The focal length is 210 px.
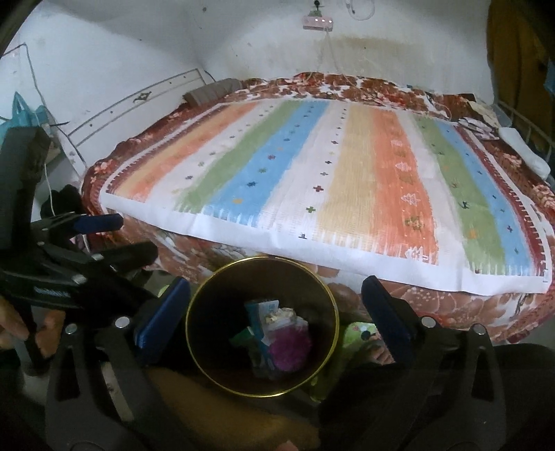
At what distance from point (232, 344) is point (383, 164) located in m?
0.553

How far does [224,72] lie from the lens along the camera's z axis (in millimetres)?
1314

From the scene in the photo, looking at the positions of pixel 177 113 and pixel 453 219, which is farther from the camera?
pixel 177 113

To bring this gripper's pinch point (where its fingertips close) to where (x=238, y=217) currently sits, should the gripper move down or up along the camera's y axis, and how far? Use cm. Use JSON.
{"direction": "up", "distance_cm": 4.1}

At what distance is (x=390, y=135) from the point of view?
576mm

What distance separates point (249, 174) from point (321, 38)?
1144mm

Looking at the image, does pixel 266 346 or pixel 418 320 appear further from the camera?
pixel 266 346

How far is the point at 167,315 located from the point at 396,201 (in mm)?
406

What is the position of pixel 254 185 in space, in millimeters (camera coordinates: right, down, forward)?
(-45, -73, 452)

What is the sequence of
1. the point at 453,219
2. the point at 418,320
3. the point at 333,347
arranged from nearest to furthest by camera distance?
1. the point at 418,320
2. the point at 333,347
3. the point at 453,219

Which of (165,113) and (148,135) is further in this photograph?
(165,113)

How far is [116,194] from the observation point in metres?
0.538

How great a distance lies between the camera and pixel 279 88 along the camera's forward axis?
1.107 meters

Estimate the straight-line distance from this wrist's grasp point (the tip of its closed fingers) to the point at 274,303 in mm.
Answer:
368

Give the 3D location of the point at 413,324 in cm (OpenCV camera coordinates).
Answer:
(5.6, 4.3, 6.5)

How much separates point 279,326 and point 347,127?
623 mm

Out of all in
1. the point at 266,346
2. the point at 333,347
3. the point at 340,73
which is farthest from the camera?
the point at 340,73

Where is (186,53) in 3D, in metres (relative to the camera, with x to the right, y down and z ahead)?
(-0.676, -1.254, 1.147)

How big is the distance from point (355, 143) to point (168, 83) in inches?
51.82

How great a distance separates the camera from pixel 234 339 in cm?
42.3

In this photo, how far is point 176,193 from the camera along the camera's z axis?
0.476m

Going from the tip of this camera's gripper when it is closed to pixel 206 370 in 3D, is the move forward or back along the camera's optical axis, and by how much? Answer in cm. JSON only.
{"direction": "forward", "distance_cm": 12.1}

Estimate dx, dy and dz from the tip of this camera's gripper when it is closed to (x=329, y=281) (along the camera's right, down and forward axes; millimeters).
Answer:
(94, 73, 226)

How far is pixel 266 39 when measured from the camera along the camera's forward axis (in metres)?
1.039

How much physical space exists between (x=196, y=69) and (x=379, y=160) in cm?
155.2

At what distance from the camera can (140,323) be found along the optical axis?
0.065 meters

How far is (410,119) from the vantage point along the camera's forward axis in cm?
69.5
